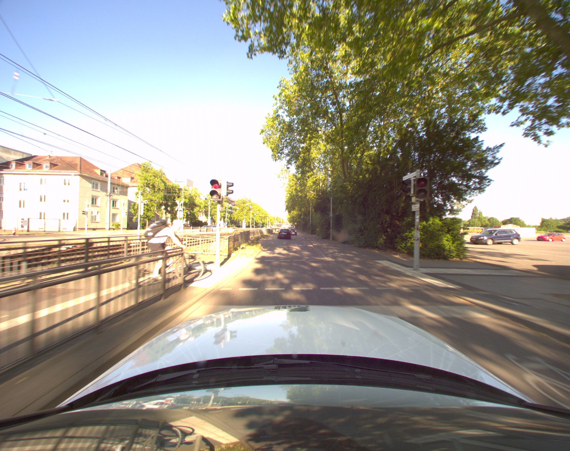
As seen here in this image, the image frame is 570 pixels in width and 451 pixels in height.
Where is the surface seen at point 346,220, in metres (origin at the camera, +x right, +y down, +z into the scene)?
(5.09, -0.30, 18.75)

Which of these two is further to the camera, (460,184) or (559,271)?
(460,184)

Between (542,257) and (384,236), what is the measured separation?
24.6 ft

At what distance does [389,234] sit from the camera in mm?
12576

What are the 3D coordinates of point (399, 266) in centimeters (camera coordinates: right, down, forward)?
(430, 161, 832)

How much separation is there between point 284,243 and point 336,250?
28.2 feet

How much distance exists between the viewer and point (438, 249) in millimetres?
10320

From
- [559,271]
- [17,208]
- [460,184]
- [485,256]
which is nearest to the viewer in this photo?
[559,271]

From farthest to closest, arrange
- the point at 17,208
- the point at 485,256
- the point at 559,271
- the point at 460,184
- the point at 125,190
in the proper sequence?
the point at 125,190 → the point at 17,208 → the point at 485,256 → the point at 460,184 → the point at 559,271

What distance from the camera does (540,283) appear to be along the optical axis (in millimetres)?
5885

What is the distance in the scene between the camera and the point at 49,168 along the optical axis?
38.5m

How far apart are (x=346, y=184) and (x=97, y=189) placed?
4857 cm

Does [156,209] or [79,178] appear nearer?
[79,178]

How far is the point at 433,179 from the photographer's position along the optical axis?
11605 mm

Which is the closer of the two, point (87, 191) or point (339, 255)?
point (339, 255)

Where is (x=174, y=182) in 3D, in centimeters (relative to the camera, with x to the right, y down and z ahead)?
(-3186, -1144, 5961)

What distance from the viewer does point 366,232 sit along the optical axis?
14.4m

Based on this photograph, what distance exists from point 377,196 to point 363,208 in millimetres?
1475

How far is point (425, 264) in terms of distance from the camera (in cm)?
884

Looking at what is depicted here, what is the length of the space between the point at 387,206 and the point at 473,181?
4.15m

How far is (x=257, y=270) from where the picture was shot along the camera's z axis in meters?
7.66

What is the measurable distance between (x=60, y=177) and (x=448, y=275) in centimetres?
5554

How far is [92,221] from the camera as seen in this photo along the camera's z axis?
4052 cm
